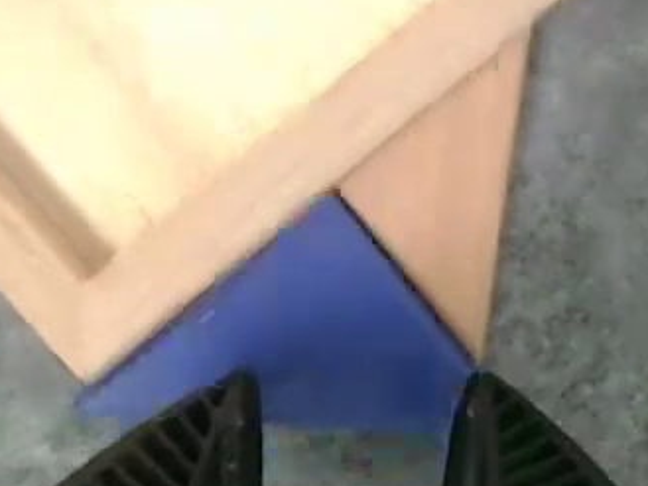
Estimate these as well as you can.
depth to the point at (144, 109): 125 millimeters.
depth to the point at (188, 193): 126 millimeters.
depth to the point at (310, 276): 128 millimeters.
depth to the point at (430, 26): 123 millimeters.
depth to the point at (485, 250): 132 millimeters.
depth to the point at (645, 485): 144 millimeters.
